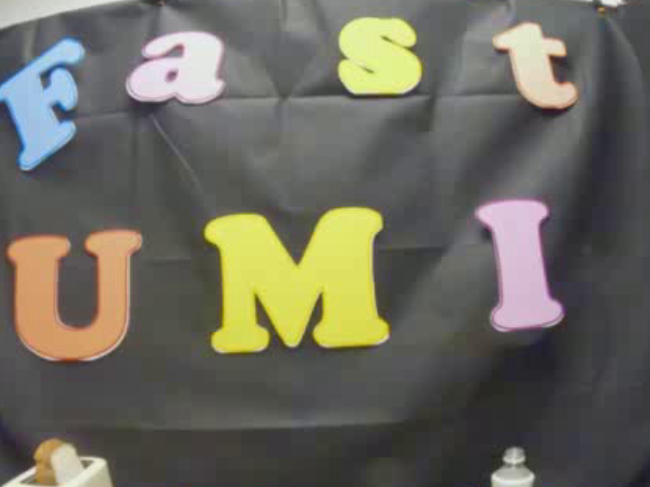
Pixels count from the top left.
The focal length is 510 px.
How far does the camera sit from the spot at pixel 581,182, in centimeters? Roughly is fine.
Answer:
98 centimeters
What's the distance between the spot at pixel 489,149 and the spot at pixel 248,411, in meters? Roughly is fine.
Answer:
0.78 meters
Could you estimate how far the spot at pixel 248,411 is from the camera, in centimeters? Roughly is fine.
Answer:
90 centimeters
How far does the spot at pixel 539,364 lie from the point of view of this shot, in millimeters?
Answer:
919 millimeters
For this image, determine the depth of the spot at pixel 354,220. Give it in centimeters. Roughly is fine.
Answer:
99 centimeters
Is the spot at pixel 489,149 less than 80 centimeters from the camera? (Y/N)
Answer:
N
